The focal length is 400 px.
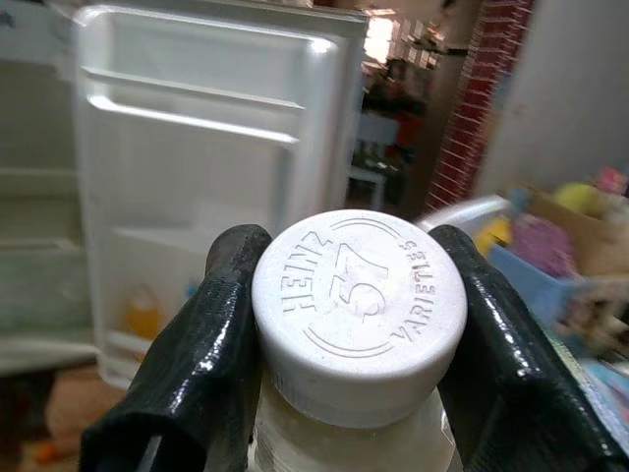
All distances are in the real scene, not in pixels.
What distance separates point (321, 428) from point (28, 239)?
0.97 metres

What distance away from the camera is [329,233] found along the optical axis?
0.259 feet

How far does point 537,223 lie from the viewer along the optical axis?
1.27 metres

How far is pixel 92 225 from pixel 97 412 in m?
0.44

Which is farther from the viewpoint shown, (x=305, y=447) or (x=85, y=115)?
(x=85, y=115)

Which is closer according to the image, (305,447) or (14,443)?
(305,447)

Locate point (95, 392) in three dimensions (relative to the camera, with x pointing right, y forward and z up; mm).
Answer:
(-465, 834, -346)

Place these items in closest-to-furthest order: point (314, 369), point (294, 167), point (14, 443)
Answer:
point (314, 369)
point (294, 167)
point (14, 443)

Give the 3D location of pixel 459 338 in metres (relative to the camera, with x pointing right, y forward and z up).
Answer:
(0.024, 0.065, -0.018)

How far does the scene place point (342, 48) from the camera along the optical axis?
0.52m

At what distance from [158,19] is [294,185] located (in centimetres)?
30.8

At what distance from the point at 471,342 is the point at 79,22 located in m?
0.65

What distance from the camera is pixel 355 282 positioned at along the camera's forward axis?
70 millimetres

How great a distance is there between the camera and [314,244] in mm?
77

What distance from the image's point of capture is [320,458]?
0.258 feet

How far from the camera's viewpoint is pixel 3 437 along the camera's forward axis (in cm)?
88.7

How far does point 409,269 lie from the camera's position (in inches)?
2.84

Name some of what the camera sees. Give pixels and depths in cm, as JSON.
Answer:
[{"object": "bottle", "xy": [359, 313], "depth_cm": 6.6}]
